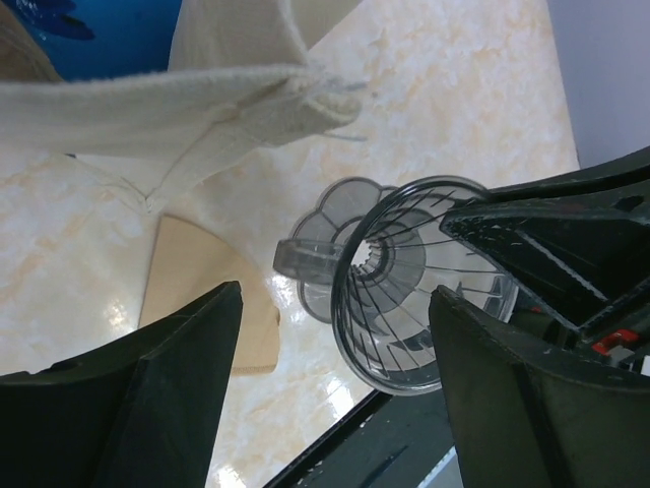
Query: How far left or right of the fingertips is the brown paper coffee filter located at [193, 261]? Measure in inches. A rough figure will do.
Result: left by 4 in
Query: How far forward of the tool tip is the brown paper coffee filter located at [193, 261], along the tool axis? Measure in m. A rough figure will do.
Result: 0.10 m
